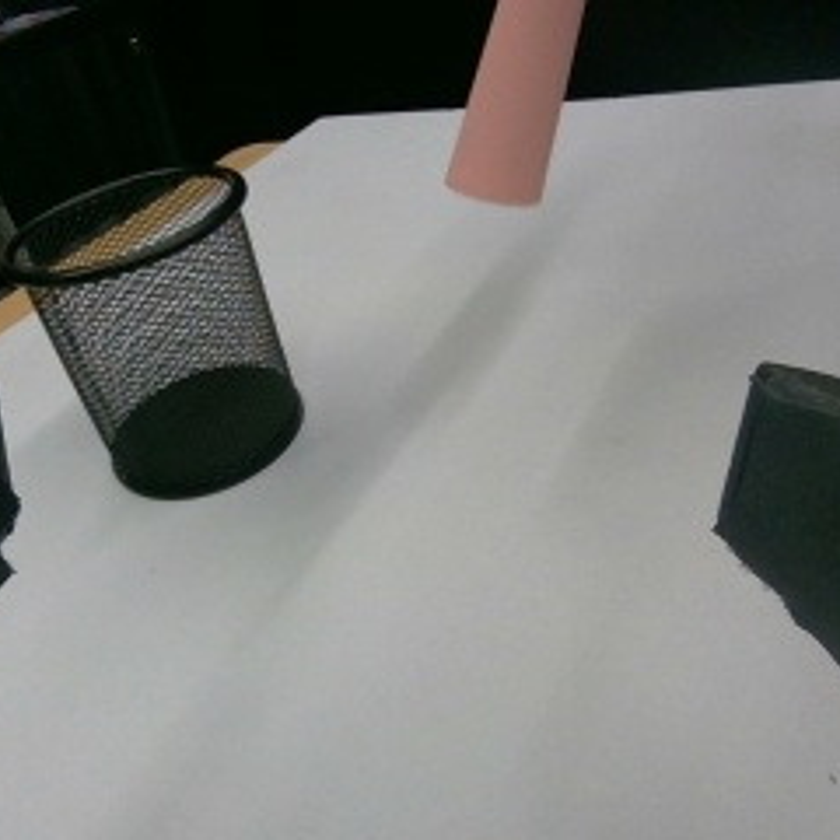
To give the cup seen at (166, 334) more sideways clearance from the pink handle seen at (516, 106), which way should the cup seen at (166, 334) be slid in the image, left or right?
left
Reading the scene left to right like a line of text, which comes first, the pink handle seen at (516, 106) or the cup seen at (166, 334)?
the cup
